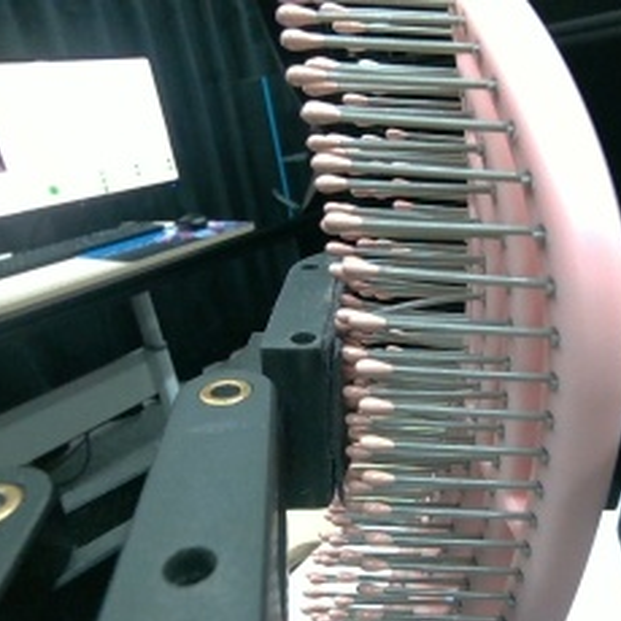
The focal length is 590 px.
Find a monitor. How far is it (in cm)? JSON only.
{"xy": [41, 133], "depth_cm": 145.1}
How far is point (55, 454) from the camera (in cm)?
197.8
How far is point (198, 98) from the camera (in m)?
2.199
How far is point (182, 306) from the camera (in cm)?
232.2
